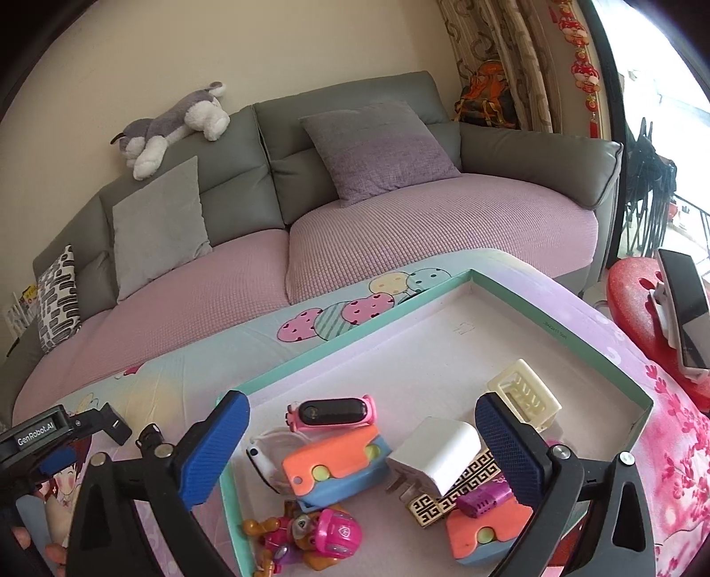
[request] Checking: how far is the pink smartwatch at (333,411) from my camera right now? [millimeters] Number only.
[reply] 169
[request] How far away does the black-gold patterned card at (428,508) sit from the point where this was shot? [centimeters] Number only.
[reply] 12.8
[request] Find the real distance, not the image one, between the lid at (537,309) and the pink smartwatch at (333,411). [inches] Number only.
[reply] 7.6
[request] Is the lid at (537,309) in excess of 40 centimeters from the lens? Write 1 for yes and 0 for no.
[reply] 0
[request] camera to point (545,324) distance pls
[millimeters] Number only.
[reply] 202
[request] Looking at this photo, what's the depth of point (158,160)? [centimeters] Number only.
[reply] 69.5
